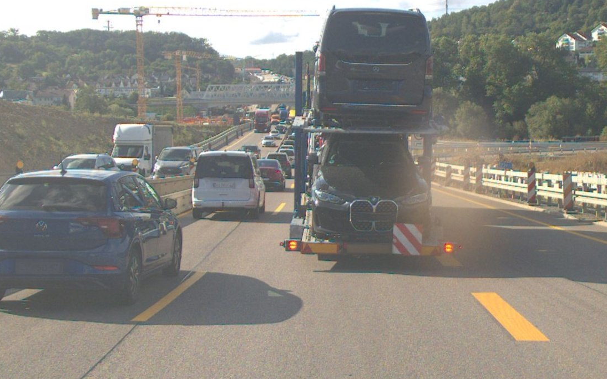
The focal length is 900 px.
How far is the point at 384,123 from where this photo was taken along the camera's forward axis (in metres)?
14.5

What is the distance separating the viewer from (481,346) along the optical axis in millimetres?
7633

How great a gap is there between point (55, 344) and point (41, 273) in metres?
1.39

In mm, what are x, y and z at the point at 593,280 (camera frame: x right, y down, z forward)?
(3971, 1182, 12080)

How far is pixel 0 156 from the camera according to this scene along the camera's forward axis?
52186 millimetres

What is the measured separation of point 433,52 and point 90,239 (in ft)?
29.2

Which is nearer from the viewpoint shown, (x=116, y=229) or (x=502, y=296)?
(x=116, y=229)

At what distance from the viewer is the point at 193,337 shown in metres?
8.13

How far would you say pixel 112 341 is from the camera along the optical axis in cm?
805

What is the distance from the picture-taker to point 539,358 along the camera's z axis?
7.17m

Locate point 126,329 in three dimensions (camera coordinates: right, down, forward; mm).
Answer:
(-1688, 1272, 8691)

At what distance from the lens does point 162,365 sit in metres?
7.03

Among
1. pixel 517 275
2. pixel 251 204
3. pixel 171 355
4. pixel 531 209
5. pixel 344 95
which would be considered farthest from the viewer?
pixel 531 209

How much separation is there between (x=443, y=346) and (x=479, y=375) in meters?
1.05

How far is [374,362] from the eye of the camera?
23.3 feet

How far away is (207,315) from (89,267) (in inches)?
49.7

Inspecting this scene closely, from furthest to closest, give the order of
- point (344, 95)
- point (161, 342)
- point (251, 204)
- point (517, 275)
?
point (251, 204), point (344, 95), point (517, 275), point (161, 342)

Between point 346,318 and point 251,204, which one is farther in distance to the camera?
point 251,204

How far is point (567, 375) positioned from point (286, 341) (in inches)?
99.7

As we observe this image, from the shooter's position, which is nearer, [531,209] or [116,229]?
[116,229]

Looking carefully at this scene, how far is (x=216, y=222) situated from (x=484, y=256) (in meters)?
10.2

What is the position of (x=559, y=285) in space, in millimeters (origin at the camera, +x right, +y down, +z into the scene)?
(3327, 1188, 11542)

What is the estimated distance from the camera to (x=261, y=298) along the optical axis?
10.5 m
